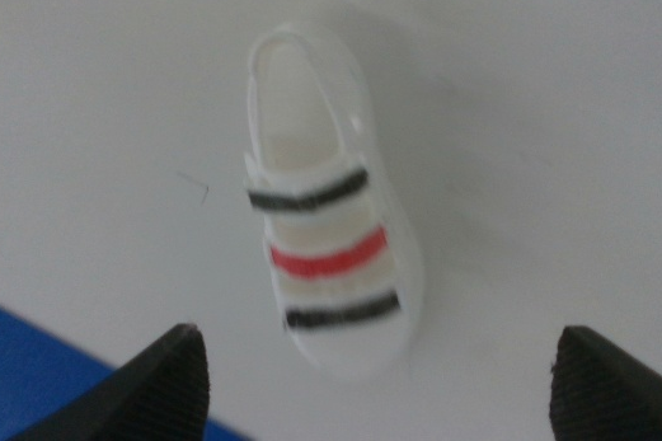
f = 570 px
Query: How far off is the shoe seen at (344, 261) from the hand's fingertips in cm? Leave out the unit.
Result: 8.8
